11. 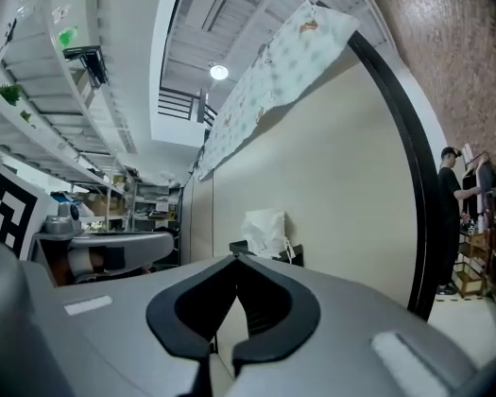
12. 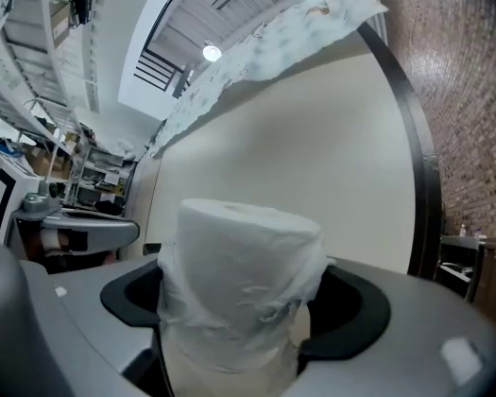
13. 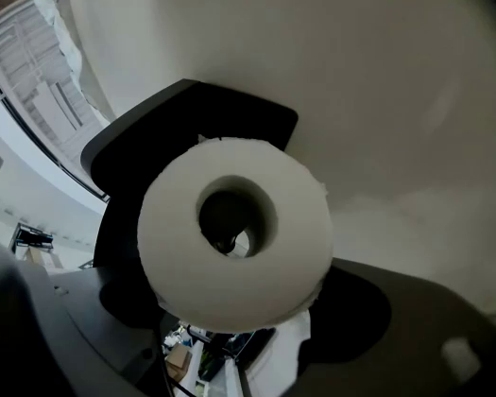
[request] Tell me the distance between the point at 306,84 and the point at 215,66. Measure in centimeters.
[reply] 6.5
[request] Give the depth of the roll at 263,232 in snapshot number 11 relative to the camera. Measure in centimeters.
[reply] 31.1
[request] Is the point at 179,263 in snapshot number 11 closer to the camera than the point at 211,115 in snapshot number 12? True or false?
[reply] False
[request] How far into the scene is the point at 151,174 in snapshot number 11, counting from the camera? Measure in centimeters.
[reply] 323.1
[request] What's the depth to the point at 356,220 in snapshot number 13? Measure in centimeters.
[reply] 12.9
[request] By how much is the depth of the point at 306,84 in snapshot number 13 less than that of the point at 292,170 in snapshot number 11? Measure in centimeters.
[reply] 28.2
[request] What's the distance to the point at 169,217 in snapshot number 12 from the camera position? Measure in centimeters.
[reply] 44.3
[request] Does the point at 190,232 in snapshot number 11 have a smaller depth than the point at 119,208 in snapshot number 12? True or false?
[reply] True
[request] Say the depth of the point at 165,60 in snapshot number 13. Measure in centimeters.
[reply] 8.1
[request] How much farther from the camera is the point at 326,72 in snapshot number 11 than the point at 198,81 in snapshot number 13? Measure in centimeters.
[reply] 15.2
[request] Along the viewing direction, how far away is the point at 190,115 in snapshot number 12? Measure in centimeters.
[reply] 47.1
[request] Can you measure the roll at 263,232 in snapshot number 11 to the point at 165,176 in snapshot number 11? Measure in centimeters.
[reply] 373.5
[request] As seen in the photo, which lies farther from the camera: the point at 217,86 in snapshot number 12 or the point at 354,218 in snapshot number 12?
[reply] point at 217,86 in snapshot number 12
